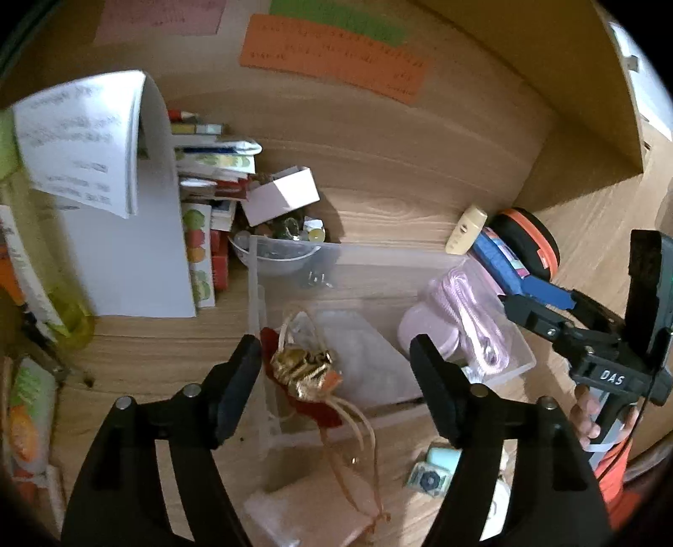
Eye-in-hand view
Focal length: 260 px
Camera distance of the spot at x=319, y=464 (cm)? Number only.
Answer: 15.8
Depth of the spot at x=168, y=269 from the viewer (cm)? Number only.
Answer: 17.9
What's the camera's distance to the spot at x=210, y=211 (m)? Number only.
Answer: 0.179
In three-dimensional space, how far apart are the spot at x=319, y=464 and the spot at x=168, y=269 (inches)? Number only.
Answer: 7.7
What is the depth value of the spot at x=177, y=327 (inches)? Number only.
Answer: 8.1
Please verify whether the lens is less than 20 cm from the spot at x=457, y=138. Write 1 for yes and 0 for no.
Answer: 0
